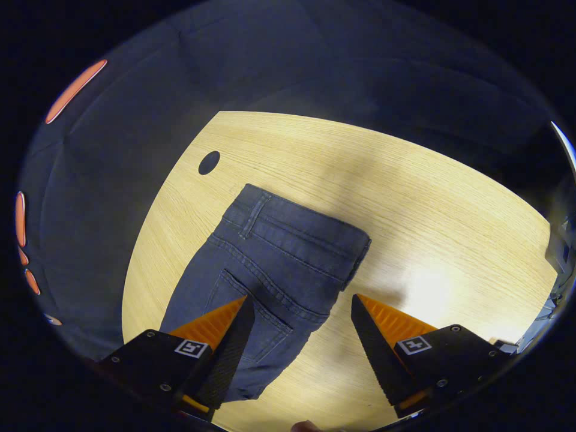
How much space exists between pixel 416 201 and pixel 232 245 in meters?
0.222

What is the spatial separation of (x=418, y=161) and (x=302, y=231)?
0.172 m

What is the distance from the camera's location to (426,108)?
1.446ft

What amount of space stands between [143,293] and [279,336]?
0.371 m

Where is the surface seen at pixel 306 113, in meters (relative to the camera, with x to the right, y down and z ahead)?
(0.060, -0.396, 0.570)

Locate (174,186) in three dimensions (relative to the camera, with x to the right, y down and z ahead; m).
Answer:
(-0.250, -0.073, 0.365)

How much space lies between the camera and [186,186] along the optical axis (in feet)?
1.123

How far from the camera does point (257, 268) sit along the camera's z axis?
203mm

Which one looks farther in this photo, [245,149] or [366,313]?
[245,149]

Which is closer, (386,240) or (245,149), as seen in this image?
(386,240)

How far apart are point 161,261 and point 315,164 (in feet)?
1.124

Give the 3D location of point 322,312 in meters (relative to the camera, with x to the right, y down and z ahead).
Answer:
(0.033, 0.107, 0.164)

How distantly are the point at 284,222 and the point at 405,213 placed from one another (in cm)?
13.3

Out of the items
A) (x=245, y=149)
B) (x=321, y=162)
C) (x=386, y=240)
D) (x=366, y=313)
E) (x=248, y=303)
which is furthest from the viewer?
(x=245, y=149)

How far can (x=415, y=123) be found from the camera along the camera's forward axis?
543 millimetres

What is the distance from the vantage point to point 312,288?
17.6 centimetres

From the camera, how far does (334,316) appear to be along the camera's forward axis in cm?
16.8

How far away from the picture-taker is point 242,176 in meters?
0.285

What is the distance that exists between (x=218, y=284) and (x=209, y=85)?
0.471 m

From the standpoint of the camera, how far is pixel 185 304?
0.229 metres

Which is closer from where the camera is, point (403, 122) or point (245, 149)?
point (245, 149)

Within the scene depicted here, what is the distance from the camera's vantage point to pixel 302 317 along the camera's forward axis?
16.7 cm

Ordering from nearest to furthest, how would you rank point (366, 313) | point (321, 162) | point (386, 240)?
point (366, 313) < point (386, 240) < point (321, 162)
